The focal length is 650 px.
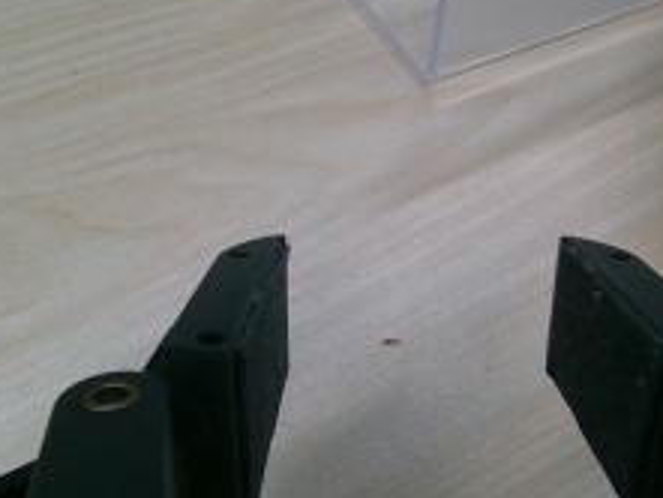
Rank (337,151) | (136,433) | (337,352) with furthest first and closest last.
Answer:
(337,151)
(337,352)
(136,433)

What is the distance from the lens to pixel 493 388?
0.137 metres

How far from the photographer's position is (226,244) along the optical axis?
6.25 inches

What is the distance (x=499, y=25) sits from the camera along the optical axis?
20.1 centimetres

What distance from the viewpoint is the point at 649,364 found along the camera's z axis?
7.3cm

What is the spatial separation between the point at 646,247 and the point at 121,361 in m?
0.128

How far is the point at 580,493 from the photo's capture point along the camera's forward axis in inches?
4.83

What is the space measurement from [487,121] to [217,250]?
83 millimetres

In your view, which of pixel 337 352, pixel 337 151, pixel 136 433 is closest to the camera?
pixel 136 433

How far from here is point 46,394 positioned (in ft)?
0.452

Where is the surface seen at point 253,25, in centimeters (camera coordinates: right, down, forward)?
(-2.3, -6.7, 20.3)

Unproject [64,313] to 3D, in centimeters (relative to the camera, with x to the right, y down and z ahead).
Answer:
(-5.9, 1.5, 14.8)

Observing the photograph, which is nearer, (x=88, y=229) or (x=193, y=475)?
(x=193, y=475)

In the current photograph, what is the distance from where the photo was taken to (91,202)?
6.52 inches

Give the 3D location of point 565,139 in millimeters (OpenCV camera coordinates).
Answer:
(65, -30, 180)

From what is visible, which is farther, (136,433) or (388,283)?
(388,283)

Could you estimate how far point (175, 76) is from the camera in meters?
0.191

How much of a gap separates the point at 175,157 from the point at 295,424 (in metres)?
0.079

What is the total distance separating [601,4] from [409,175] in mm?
98

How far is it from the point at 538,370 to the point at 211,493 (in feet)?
0.285

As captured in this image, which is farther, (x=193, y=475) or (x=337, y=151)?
(x=337, y=151)

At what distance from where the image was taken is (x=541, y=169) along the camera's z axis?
17.3 cm

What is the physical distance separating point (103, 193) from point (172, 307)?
0.126 feet
